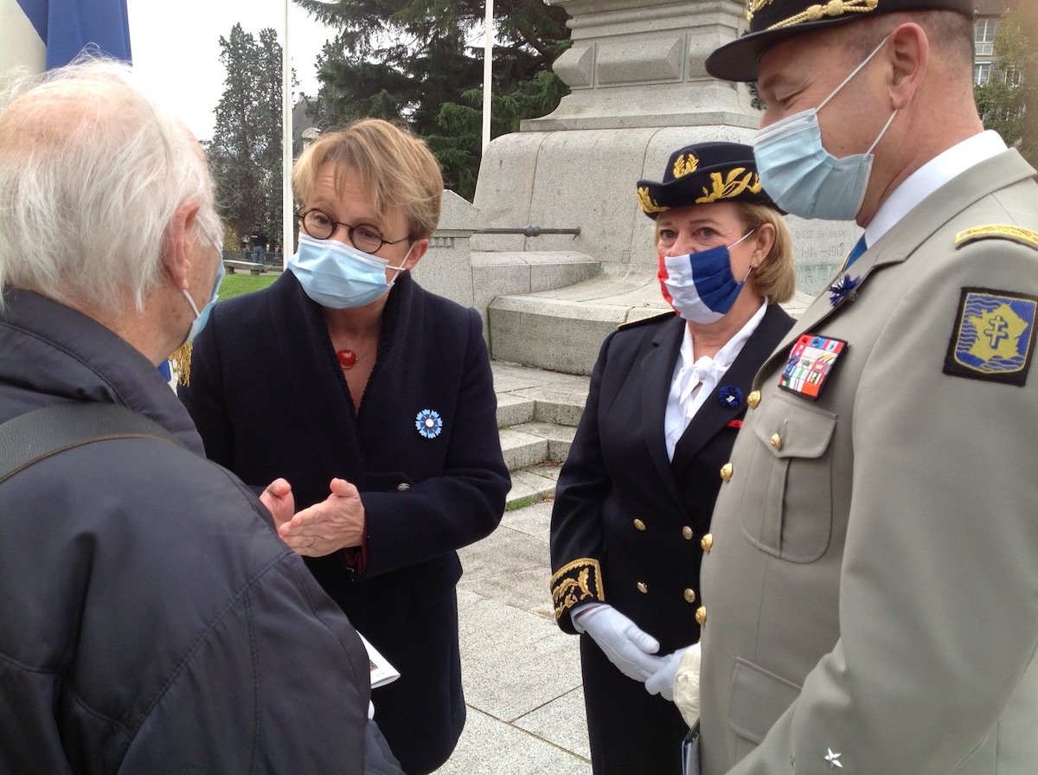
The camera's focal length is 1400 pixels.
- How far would I have to move to get from the gold braid cuff at (576, 584) to the spot at (711, 425) in a straight line? Use feet.
- 1.0 feet
- More than 20 feet between the camera and the gold braid cuff at (576, 584)? Reply YES or NO.
- NO
- Depth to the officer's peaked cap with gold trim at (704, 178), please. Use feet.
- 6.7 feet
- Quick one: depth of the round eyeglasses at (354, 233)? Use feet.
- 6.6 feet
- Okay, the spot at (229, 623) versus the tricolor french flag face mask at (701, 282): which one's closer to the camera?
- the spot at (229, 623)
- Answer this for the image: the spot at (29, 425) closer to the camera than the spot at (711, 425)? Reply YES or NO.
- YES
